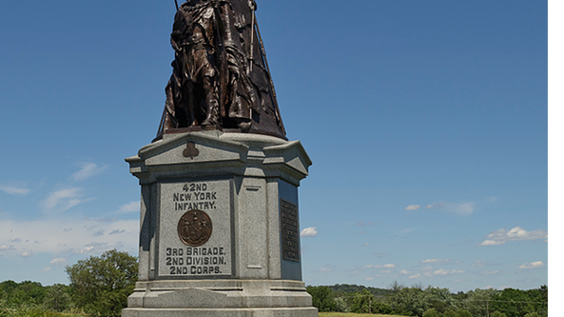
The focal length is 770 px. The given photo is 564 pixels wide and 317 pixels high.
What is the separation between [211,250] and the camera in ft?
33.1

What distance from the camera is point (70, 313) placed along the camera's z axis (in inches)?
1178

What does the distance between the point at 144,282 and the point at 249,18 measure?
184 inches

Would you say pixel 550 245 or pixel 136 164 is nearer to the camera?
pixel 550 245

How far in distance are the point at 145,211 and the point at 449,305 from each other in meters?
41.3

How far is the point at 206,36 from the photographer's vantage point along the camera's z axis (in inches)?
446

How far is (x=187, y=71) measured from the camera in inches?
441

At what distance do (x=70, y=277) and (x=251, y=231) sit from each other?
37.6 m

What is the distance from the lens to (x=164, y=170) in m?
10.4

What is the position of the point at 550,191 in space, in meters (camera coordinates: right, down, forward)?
(0.42, 0.05, 1.26)

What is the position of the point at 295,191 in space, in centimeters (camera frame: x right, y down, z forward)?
(19, 49, 1136)

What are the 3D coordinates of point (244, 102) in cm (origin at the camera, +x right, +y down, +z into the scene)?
(-54, -81, 1117)

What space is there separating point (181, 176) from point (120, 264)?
35.0 m

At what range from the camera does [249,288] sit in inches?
389

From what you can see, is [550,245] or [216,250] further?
[216,250]

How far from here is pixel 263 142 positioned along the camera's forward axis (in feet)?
34.6

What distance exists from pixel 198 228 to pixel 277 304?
1.43 metres

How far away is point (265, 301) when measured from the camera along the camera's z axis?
32.0 ft

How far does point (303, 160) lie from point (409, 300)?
40330 millimetres

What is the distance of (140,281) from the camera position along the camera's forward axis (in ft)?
34.4
